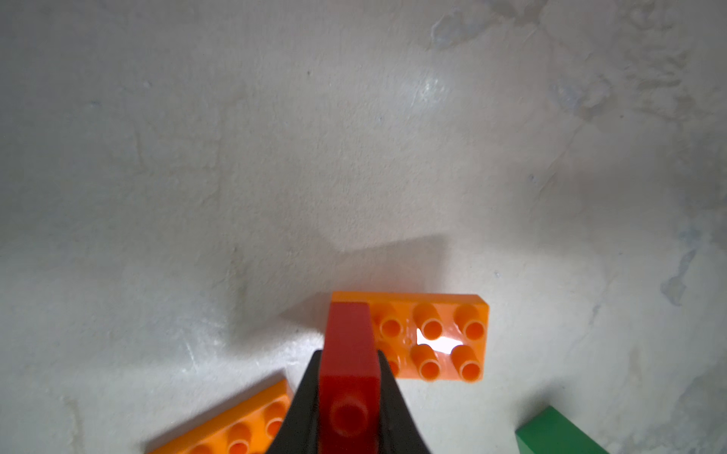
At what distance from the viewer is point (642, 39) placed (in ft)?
0.48

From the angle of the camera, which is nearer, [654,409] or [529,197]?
[529,197]

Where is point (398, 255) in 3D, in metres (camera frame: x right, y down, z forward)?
(0.022, 0.016, 0.122)

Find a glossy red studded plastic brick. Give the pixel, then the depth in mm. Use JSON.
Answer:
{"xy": [349, 333], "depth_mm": 81}

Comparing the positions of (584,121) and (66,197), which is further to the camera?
(584,121)

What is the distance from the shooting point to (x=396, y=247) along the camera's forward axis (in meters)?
0.12

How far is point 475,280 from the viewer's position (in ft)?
0.44

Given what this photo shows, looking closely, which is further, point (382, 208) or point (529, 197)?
point (529, 197)

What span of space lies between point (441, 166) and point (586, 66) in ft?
0.34

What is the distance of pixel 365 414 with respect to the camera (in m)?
0.06

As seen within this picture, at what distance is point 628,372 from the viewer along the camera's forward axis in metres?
0.18

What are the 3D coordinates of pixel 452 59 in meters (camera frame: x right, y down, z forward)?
(0.047, -0.069, 0.117)

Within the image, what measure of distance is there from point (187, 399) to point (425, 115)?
0.15 meters

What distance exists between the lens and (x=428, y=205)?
0.12m

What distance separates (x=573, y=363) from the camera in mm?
163

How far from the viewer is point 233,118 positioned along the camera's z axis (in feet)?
0.32

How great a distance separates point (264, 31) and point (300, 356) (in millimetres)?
127
